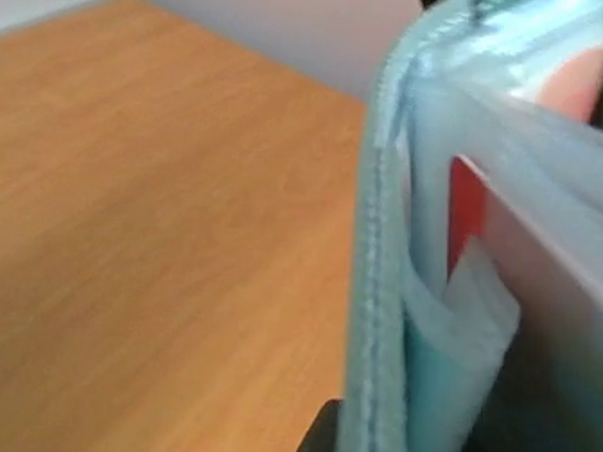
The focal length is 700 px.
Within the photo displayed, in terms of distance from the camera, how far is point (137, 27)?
844mm

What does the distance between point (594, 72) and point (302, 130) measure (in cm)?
64.3

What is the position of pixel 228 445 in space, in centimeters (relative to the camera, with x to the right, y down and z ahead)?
(-4.3, 13.4, 44.4)

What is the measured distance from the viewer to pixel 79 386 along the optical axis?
1.500 feet

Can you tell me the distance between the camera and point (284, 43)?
869mm

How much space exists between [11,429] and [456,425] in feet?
1.355

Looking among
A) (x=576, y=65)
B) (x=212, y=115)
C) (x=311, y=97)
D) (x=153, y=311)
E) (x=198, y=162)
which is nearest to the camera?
(x=576, y=65)

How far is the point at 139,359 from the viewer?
480 mm

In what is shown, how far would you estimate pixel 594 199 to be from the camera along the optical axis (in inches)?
2.44

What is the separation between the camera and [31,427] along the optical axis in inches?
16.96

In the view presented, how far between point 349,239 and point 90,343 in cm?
23.2

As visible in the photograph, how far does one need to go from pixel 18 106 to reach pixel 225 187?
210 millimetres

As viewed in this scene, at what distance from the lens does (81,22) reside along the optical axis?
2.702 feet

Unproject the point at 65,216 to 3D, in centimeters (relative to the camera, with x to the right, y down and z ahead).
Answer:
(-18.3, -0.9, 57.2)

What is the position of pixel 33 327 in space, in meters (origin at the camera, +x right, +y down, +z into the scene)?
(-0.175, 0.066, 0.486)

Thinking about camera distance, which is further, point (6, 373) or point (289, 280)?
point (289, 280)

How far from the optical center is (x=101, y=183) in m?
0.611

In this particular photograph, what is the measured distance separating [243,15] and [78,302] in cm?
49.4

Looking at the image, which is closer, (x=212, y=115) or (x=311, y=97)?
(x=212, y=115)

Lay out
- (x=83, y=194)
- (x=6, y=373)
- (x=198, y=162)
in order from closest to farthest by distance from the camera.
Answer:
(x=6, y=373)
(x=83, y=194)
(x=198, y=162)

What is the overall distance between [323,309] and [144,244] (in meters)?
0.149

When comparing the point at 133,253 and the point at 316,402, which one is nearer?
the point at 316,402

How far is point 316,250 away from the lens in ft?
1.959
